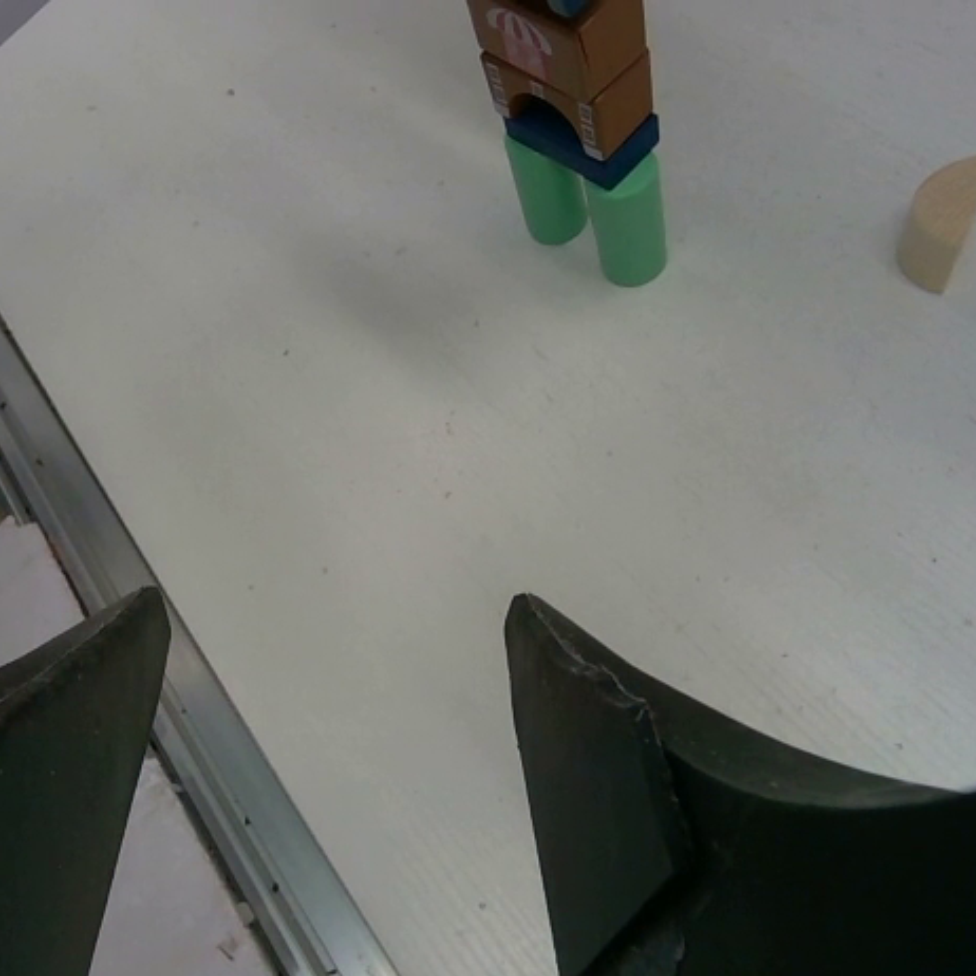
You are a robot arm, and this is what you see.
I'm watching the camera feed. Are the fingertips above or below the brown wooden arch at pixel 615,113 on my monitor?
below
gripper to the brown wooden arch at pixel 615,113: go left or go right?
right
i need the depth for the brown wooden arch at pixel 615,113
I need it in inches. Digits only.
11.8
